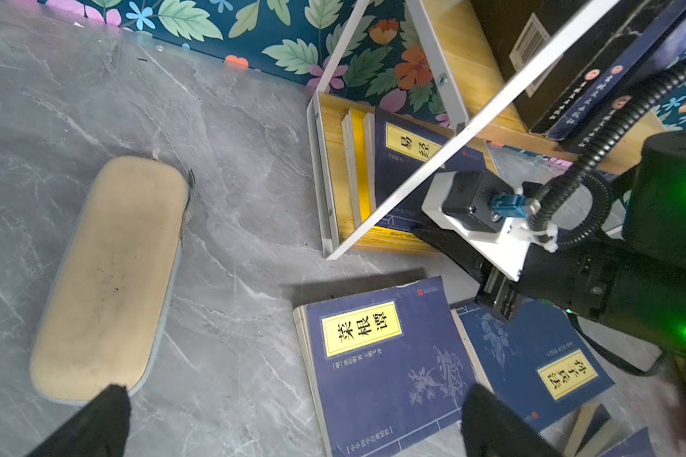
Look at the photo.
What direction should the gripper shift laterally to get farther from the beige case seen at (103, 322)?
right
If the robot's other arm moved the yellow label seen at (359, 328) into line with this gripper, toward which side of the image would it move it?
left
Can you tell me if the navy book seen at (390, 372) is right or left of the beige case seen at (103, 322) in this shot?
right
